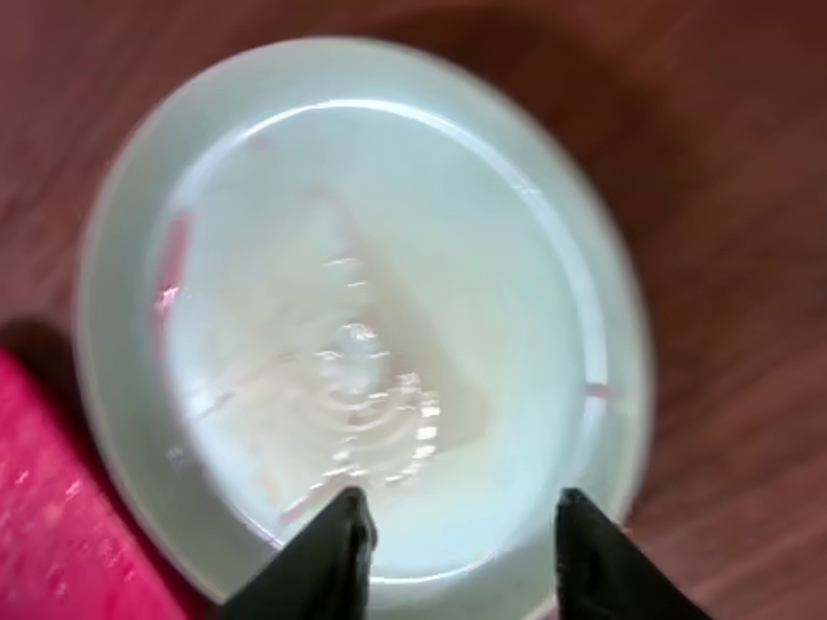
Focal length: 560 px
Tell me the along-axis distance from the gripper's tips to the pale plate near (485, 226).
~9.0 centimeters.
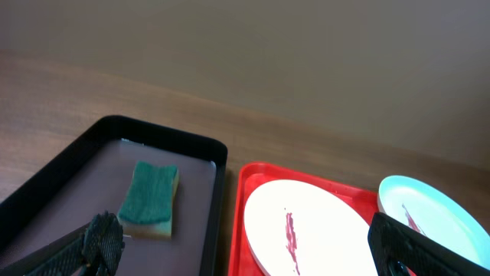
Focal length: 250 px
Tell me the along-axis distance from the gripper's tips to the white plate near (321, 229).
~17.9 centimeters.
